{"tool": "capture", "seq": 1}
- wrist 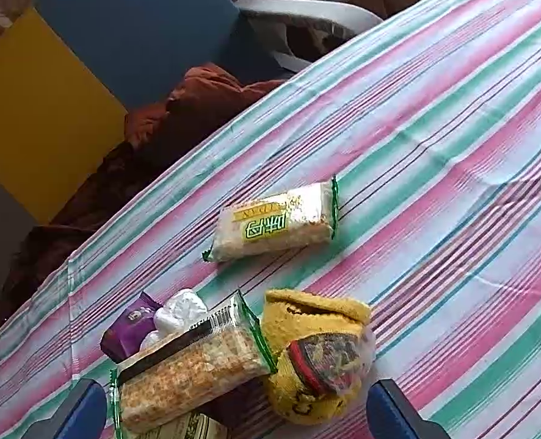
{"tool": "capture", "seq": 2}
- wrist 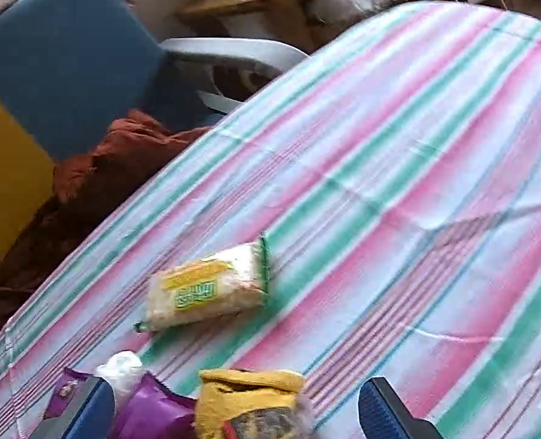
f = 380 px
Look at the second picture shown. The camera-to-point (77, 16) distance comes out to 28.3 inches.
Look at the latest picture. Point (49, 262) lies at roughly 24.2 inches from the camera.
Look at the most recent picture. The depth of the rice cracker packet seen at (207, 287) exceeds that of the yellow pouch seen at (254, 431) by 4.1 inches.
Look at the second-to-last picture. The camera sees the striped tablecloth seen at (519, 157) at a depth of 8.9 inches.
